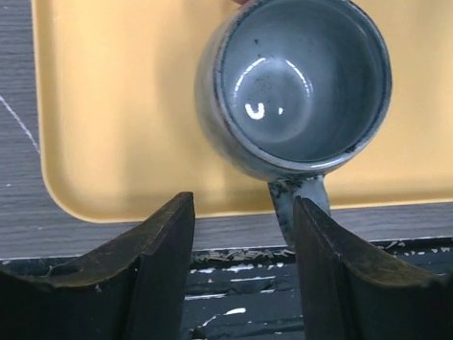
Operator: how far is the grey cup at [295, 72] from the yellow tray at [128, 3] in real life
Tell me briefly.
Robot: approx 113 millimeters
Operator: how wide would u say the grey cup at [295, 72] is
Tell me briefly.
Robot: Looks like 89 millimeters.
